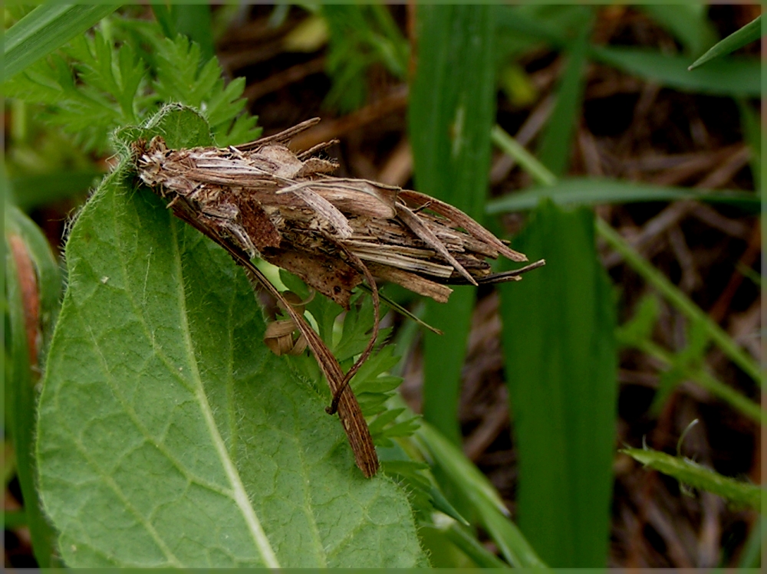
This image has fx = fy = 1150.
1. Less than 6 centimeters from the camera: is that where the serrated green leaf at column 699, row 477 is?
no
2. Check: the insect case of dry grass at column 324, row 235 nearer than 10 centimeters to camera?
yes
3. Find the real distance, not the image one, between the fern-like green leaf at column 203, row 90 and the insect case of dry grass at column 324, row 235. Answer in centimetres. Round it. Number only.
2
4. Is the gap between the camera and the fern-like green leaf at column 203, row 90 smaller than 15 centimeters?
yes
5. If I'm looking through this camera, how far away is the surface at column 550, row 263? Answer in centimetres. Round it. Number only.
12
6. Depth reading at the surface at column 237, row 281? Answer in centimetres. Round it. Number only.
8
